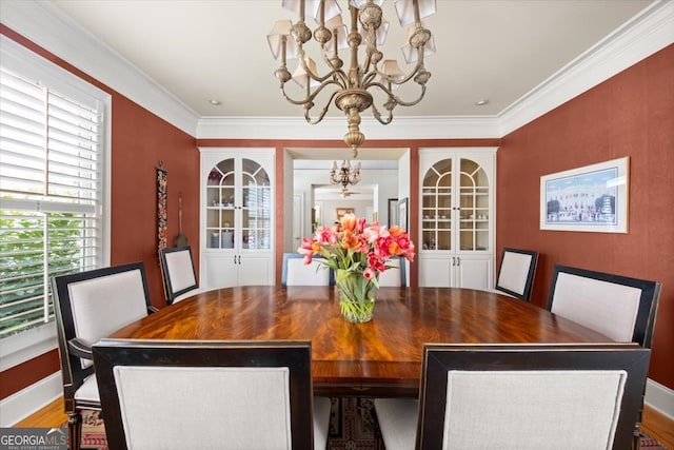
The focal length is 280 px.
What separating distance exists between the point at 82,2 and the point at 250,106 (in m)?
1.58

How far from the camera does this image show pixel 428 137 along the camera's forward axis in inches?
140

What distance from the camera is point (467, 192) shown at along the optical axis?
3.65 meters

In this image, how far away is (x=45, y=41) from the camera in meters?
1.77

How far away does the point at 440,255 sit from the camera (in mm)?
3604

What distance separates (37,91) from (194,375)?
87.0 inches

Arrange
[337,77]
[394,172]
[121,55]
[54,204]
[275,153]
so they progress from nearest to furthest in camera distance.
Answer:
[337,77] < [54,204] < [121,55] < [275,153] < [394,172]

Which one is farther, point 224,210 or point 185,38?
point 224,210

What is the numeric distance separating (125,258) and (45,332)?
760mm

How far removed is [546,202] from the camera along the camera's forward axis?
8.95 feet

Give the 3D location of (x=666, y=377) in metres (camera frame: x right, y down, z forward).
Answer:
(2.07, 0.96, 1.77)

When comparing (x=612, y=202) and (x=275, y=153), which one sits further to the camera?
(x=275, y=153)

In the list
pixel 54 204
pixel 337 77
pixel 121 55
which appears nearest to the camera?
pixel 337 77

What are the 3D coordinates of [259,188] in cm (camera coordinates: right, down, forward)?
(-102, -48, 370)

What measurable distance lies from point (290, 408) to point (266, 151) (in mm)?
3430

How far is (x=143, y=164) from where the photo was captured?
2637 millimetres

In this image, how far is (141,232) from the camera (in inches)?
103

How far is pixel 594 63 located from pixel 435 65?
120 cm

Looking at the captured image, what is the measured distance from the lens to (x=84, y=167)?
6.76ft

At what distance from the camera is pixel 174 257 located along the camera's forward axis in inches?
88.8

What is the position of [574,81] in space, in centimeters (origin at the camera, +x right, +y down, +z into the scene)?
(202, -122, 240)

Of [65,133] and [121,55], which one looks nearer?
[65,133]

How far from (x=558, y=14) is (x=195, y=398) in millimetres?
2659
